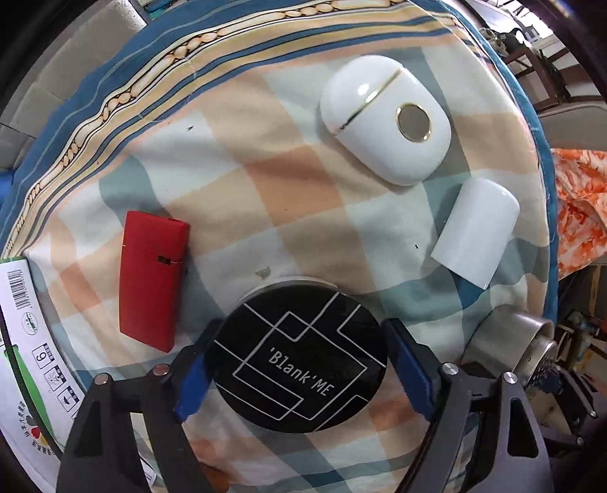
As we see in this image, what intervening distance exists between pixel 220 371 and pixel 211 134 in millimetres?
99

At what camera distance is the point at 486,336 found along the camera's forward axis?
10.8 cm

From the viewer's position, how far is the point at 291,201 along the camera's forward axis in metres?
0.092

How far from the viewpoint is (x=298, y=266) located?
99 mm

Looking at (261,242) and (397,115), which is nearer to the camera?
(397,115)

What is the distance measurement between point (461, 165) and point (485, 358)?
4.77 inches

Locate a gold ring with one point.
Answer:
(415, 123)

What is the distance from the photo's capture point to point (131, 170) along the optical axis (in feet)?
0.274

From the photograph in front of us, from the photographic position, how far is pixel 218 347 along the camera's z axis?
0.274 feet

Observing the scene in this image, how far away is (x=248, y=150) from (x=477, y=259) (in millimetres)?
105

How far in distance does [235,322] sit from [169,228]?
5.0 centimetres

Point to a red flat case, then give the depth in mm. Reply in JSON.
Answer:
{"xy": [151, 277], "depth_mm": 93}

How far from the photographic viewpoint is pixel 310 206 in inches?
3.66

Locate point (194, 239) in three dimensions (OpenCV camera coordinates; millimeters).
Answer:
(-49, -8, 95)

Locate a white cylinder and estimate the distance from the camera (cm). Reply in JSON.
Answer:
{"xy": [477, 233], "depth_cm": 7.7}

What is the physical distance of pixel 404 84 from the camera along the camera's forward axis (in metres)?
0.063

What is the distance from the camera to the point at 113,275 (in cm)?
9.4

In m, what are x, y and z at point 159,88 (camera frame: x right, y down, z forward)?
(-0.067, -0.078, 0.070)

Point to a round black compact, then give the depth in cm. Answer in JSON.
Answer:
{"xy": [299, 360], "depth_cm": 8.5}

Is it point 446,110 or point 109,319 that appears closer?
point 446,110

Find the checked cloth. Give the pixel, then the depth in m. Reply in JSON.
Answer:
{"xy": [295, 197], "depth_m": 0.092}
